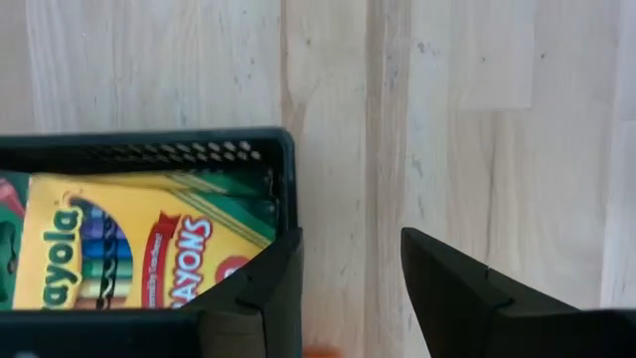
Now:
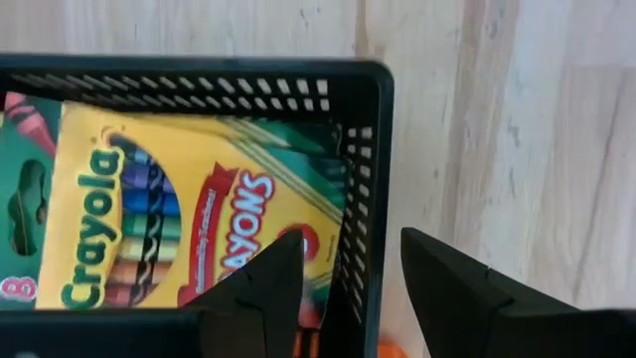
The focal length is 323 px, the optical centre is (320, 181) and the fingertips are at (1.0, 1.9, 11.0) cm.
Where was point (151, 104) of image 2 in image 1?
[108, 168]
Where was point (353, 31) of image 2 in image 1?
[279, 92]
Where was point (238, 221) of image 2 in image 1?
[183, 258]
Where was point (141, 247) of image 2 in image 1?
[99, 286]
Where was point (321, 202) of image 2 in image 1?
[254, 236]
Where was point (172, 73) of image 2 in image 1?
[123, 144]
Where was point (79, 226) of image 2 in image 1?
[45, 273]
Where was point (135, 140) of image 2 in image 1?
[92, 200]
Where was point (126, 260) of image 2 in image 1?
[86, 298]
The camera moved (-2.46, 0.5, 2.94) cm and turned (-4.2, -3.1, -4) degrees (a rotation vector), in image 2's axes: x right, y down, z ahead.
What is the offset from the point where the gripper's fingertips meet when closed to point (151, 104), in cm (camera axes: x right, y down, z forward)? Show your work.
Match in image 1: (108, 168)
Lens distortion: small
With the camera's turn undone = (108, 168) rotated by (4.2, 3.1, 4) degrees = (133, 131)
Parallax in y = 131 - 104 = 27 px
Pixels from centre = 131 - 181 = -50 px
Depth = (focal length * move down - pixels from centre * move ahead) / parallax = (323 * 0.5 - (-50) * 2.94) / 27 = (161.5 - (-147)) / 27 = 308.5 / 27 = 11.4 cm
Right of the camera = (x - centre x) * depth / focal length = (151 - 320) * 11.4 / 323 = -6.0 cm
Down from the camera = (y - centre y) * depth / focal length = (104 - 181) * 11.4 / 323 = -2.7 cm
Offset = (right, down, depth) - fingertips = (-6.0, -2.7, 11.4) - (1.0, 1.9, 11.0) = (-7.0, -4.6, 0.4) cm
Between the fingers? no
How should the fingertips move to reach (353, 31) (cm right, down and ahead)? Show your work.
Match in image 1: (279, 92)
Lens distortion: small
With the camera's turn undone = (279, 92) rotated by (4.2, 3.1, 4) degrees = (303, 64)
Parallax in x = 303 - 353 = -50 px
Pixels from centre = 303 - 320 = -17 px
Depth = (focal length * move right - pixels from centre * move ahead) / parallax = (323 * (-2.46) - (-17) * 2.94) / (-50) = (-794.58 - (-49.98)) / (-50) = -744.6 / (-50) = 14.9 cm
Right of the camera = (x - centre x) * depth / focal length = (353 - 320) * 14.9 / 323 = 1.5 cm
Down from the camera = (y - centre y) * depth / focal length = (31 - 181) * 14.9 / 323 = -6.9 cm
Offset = (right, down, depth) - fingertips = (1.5, -6.9, 14.9) - (1.0, 1.9, 11.0) = (0.5, -8.8, 3.9) cm
Between the fingers? no
